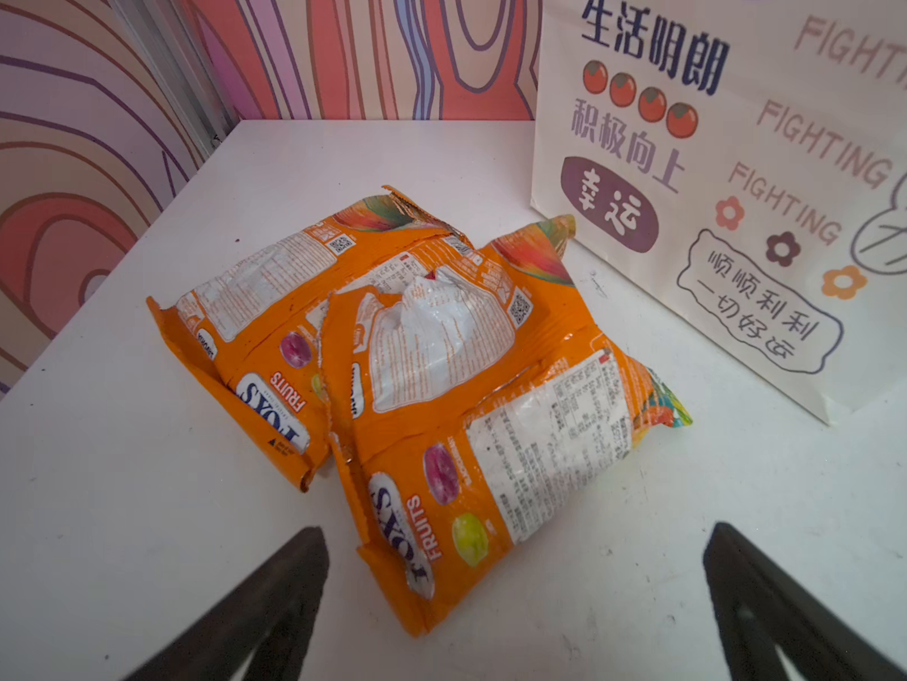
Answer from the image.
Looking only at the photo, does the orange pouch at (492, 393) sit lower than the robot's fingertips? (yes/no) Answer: No.
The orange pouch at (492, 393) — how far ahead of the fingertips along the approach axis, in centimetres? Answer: The orange pouch at (492, 393): 5.0 centimetres.
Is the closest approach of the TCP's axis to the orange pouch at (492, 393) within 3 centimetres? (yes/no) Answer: Yes.
